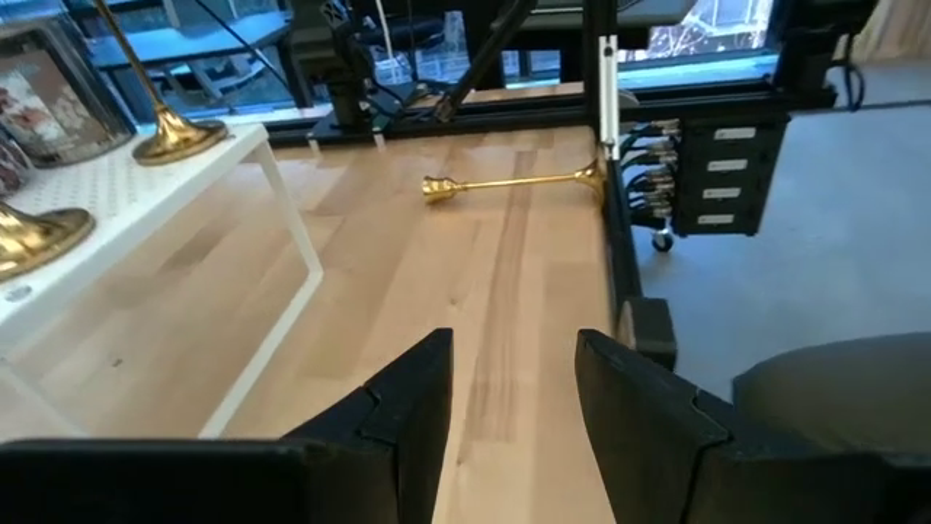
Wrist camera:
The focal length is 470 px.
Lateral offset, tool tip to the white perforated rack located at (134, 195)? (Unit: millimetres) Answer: 222 millimetres left
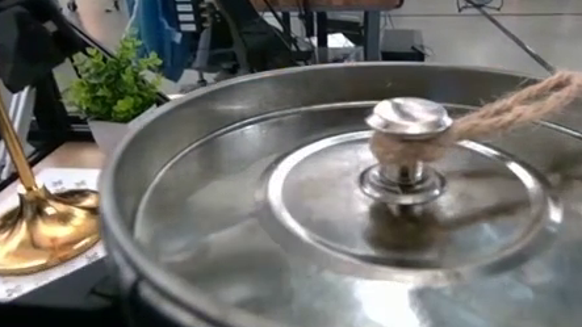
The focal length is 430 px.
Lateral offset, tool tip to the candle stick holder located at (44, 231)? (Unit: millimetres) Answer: 163 millimetres left
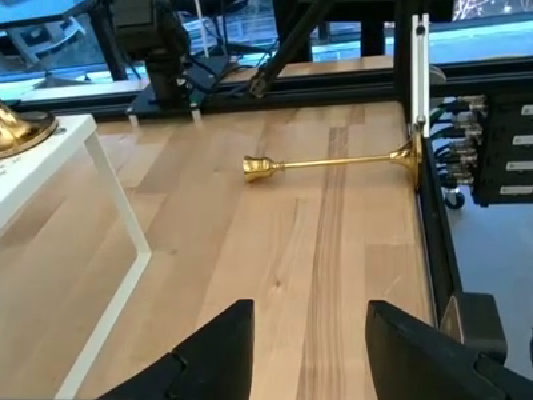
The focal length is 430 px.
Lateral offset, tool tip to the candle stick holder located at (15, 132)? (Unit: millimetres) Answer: 196 millimetres left
